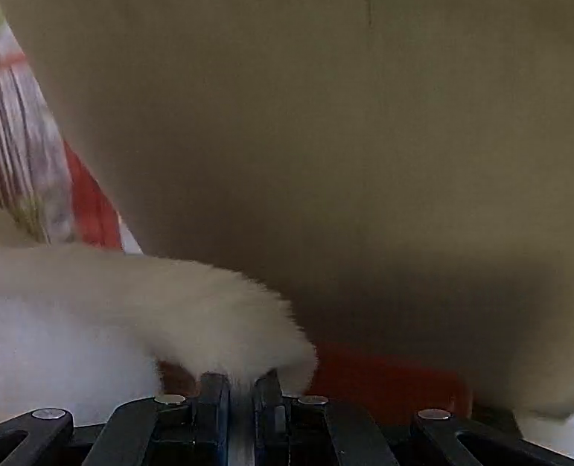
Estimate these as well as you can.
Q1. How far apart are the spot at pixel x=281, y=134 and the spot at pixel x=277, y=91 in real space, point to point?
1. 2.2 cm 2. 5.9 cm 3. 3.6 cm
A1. 1

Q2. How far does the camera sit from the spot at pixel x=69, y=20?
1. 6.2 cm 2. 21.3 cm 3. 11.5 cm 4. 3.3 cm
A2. 2

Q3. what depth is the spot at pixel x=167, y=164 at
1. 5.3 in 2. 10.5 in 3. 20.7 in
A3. 2

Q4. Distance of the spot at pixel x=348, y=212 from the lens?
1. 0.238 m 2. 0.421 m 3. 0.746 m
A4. 1

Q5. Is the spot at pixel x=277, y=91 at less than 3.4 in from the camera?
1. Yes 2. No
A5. 2

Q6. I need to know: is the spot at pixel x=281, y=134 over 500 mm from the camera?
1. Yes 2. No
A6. 2

